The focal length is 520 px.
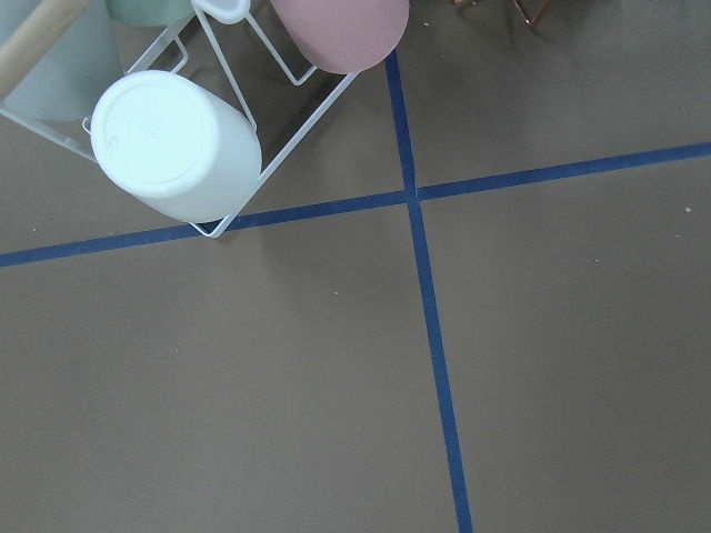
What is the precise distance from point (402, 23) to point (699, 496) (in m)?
0.391

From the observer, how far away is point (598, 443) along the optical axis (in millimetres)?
378

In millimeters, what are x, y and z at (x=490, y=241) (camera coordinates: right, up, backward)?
(101, 21, -387)

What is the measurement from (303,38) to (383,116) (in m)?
0.104

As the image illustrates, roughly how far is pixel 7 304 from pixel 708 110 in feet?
1.816

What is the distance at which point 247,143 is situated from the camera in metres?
0.280

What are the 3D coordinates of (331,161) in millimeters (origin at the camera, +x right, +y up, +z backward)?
(-19, 82, -394)

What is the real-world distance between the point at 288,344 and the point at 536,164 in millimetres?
230

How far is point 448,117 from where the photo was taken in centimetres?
39.1

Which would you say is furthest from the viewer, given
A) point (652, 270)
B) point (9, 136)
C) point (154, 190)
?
point (9, 136)

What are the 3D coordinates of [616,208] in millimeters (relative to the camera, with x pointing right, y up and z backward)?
(193, 46, -383)

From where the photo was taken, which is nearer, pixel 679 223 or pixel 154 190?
pixel 154 190

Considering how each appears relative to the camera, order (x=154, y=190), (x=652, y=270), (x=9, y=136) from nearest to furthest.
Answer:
(x=154, y=190) → (x=652, y=270) → (x=9, y=136)

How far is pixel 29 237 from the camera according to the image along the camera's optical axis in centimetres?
40.1

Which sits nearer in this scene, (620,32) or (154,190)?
(154,190)

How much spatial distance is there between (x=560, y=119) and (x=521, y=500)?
11.19 inches

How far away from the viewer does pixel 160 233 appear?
0.397 metres

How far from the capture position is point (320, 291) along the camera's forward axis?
1.282 feet

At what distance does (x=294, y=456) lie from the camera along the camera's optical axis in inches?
15.23

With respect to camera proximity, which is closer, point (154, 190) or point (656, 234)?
point (154, 190)

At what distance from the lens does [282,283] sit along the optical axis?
392 millimetres

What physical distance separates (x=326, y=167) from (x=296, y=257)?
72mm

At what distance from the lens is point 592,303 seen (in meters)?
0.382
